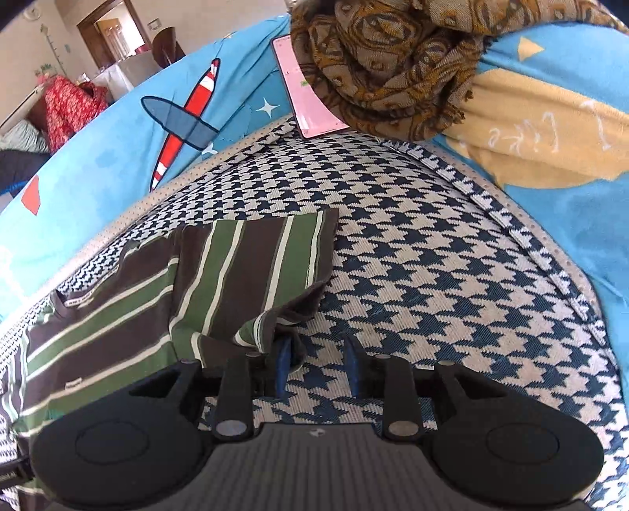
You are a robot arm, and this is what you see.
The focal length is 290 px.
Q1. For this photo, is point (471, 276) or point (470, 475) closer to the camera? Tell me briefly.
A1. Between point (471, 276) and point (470, 475), the one that comes first in depth is point (470, 475).

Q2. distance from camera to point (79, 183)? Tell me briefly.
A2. Along the camera's viewing axis, point (79, 183) is 32.6 centimeters out.

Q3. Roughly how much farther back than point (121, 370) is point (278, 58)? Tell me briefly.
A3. The depth of point (278, 58) exceeds that of point (121, 370) by 10.3 centimeters.

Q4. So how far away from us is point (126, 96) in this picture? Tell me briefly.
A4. Along the camera's viewing axis, point (126, 96) is 29.9 centimeters out.

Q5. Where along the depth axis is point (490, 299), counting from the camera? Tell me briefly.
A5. The distance from the camera to point (490, 299) is 15.8 centimeters.

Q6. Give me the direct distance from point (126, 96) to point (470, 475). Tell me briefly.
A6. Measured point to point, point (126, 96) and point (470, 475) are 49.4 centimeters apart.

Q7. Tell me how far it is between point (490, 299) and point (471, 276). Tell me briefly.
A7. The segment joining point (490, 299) and point (471, 276) has a length of 2.0 centimeters.

